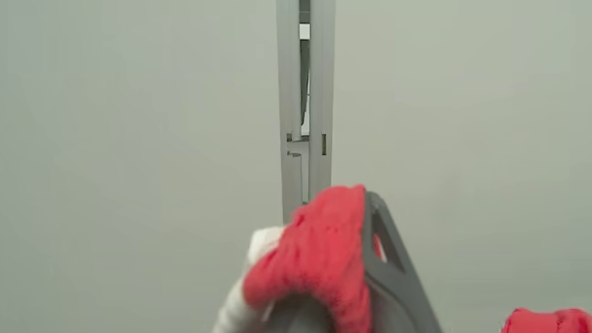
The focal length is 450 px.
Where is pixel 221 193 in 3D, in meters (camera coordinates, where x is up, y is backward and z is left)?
(-0.043, -0.706, 0.115)

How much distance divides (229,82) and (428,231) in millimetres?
427

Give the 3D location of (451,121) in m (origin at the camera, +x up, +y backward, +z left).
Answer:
(0.074, -0.734, -0.263)

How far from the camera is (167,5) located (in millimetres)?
624

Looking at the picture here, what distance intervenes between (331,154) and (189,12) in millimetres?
295

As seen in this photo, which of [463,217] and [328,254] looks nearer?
[328,254]

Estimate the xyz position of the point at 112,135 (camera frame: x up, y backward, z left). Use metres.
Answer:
(0.043, -0.657, 0.259)

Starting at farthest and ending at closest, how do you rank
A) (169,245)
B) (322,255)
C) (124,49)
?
(169,245) > (124,49) > (322,255)

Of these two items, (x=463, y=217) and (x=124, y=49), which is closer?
(x=124, y=49)

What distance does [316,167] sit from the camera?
722mm

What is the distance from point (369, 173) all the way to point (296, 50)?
23.1 cm

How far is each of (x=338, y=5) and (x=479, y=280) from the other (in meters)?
0.57

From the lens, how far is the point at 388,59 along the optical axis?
0.69 metres

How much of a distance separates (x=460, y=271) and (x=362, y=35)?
18.50 inches

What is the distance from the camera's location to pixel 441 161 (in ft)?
2.46

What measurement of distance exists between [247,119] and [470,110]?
0.37 meters

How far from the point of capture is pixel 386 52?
0.69m

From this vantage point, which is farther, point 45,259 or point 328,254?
point 45,259

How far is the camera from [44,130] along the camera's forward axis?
64.0cm

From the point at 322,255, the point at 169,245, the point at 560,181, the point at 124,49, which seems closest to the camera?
the point at 322,255

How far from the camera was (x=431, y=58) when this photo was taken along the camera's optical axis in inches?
27.58

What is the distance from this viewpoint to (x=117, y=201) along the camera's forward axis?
683 millimetres

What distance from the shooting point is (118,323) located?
2.404 ft
